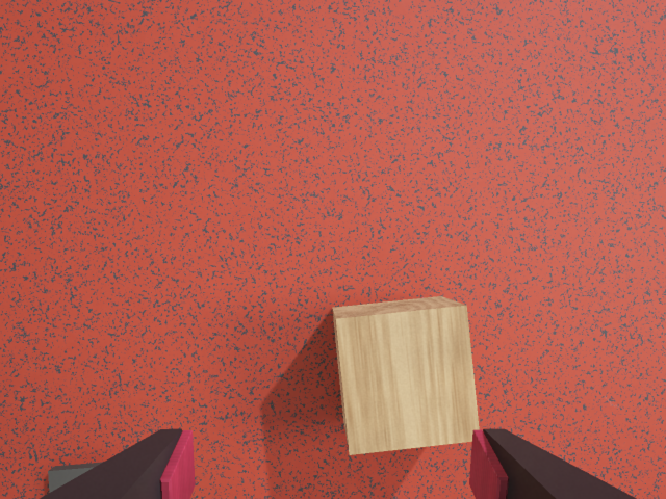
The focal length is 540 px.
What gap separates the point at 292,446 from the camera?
0.24 meters

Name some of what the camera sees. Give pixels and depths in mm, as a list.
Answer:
- block [405,374]: 204 mm

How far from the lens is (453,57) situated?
0.811 feet

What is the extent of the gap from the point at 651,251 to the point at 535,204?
0.06 meters

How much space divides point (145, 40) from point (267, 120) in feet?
0.21

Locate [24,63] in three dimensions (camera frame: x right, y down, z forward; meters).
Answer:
(-0.138, -0.083, 0.241)

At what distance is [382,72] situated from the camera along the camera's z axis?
0.25 m

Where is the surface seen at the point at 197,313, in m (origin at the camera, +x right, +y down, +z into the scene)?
(-0.061, 0.029, 0.243)

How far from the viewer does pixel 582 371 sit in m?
0.25

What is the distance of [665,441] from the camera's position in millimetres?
250

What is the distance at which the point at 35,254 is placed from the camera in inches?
9.47

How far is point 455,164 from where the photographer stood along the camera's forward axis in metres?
0.25

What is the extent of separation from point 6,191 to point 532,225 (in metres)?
0.24

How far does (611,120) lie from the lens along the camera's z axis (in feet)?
0.82

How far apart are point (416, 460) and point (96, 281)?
0.17 meters
